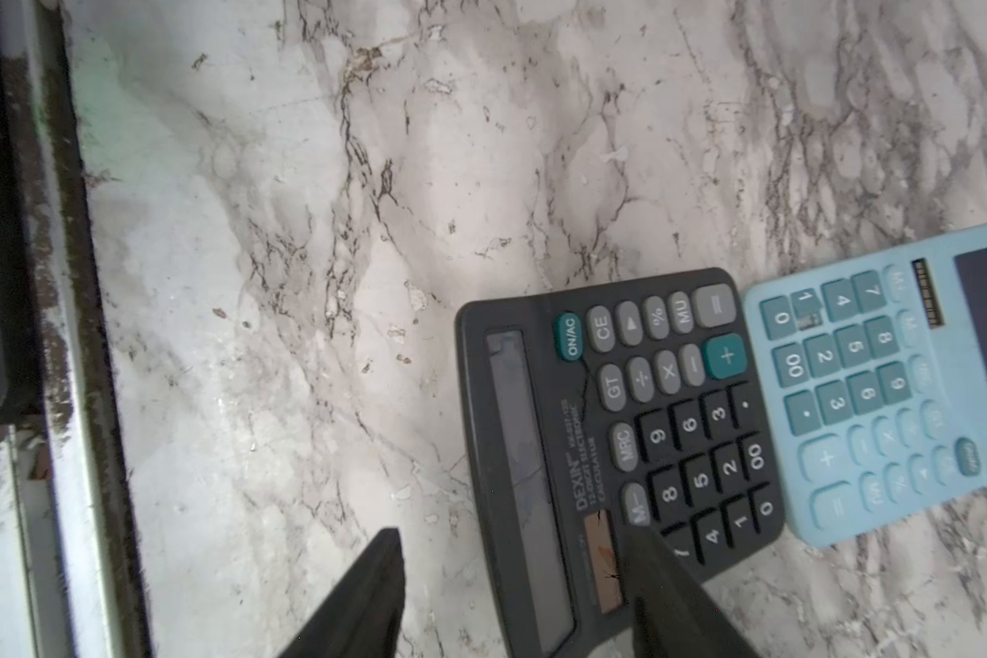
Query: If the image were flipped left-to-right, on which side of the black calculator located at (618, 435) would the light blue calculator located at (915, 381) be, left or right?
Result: left
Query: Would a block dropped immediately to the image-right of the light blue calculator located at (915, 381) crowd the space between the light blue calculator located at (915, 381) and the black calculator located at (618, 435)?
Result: no
